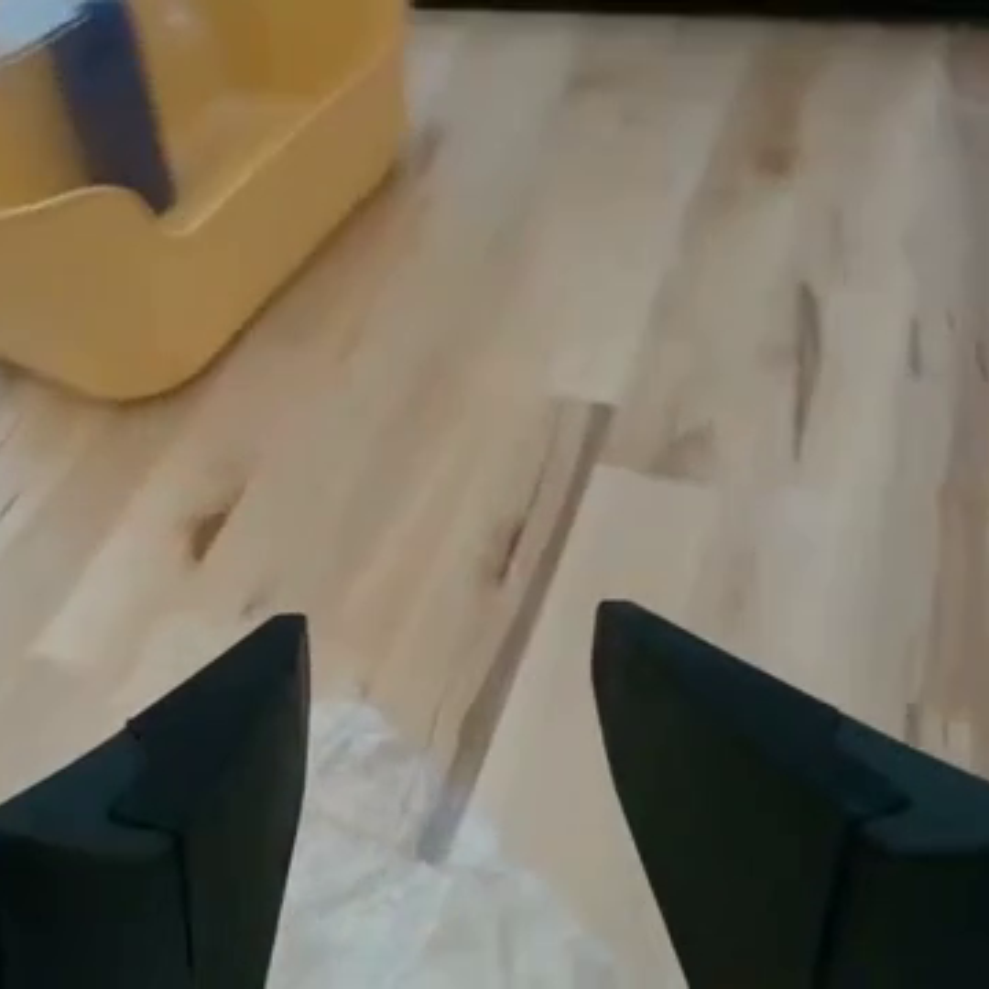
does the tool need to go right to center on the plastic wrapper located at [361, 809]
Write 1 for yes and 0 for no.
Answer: 0
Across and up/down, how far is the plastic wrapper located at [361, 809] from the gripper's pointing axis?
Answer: 1.2 cm left / 13.3 cm down
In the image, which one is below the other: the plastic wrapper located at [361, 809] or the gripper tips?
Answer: the plastic wrapper located at [361, 809]
